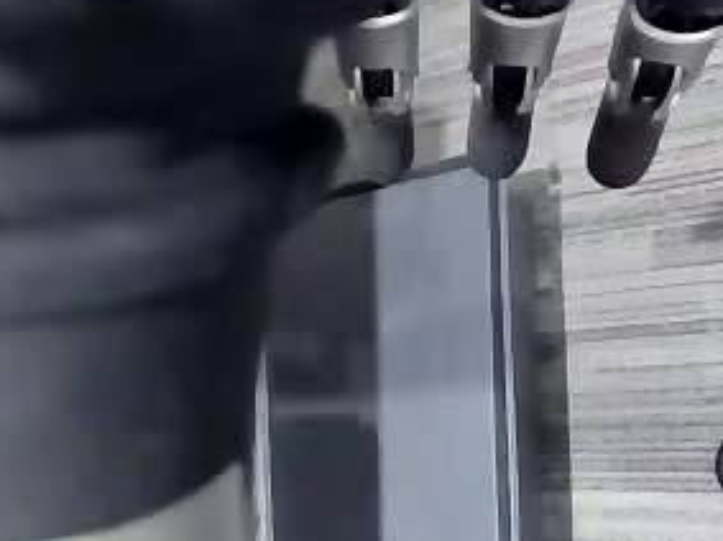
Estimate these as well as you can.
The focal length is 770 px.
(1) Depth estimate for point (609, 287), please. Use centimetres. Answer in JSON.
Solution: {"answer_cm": 64.6}
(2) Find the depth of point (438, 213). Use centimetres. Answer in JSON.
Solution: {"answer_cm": 57.1}
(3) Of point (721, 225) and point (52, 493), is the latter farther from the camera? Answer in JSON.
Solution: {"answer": false}
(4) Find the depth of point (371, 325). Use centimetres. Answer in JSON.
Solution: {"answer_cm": 58.6}
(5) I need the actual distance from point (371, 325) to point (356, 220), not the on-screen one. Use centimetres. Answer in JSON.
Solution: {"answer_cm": 8.5}
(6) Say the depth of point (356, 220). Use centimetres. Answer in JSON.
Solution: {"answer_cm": 60.9}
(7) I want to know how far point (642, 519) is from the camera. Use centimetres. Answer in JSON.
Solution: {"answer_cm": 60.2}
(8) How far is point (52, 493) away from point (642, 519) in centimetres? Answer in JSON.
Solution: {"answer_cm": 62.1}
